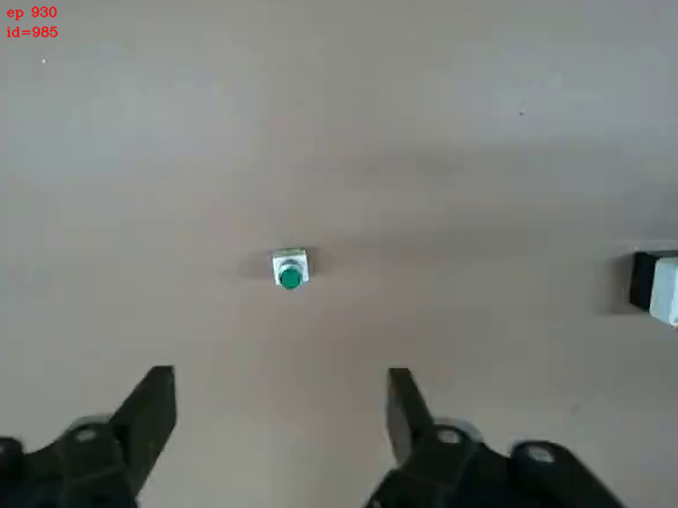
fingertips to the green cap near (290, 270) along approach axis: 13.0 inches
